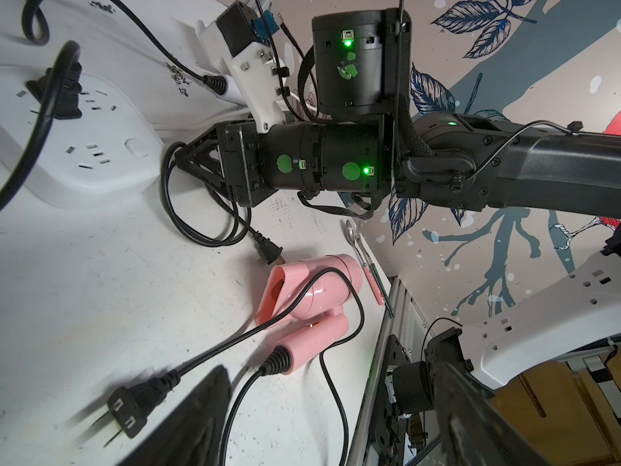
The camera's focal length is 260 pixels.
The surface at column 92, row 176 — depth? (in cm) Digits only.
Answer: 20.2
depth of the surface at column 165, row 221
(in cm) Digits only.
Answer: 26.2
Estimate depth: the surface at column 169, row 66. (in cm) Digits only.
Answer: 36.0
Calculate the distance from the surface at column 155, row 378 to the surface at column 92, row 176. (in cm) Digits only.
Answer: 14.3
How far back from the lens is the surface at column 619, row 44? (in cm) Digits only.
Answer: 37.3
